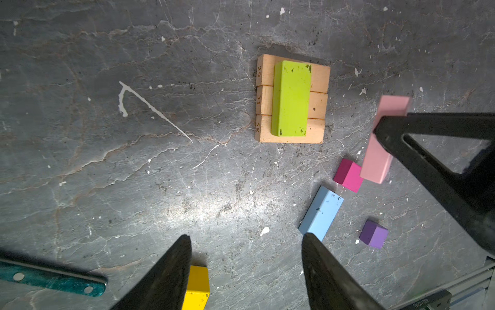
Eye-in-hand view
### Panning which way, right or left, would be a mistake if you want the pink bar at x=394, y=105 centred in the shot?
left

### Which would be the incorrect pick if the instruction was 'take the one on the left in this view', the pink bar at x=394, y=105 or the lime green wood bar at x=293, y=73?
the pink bar

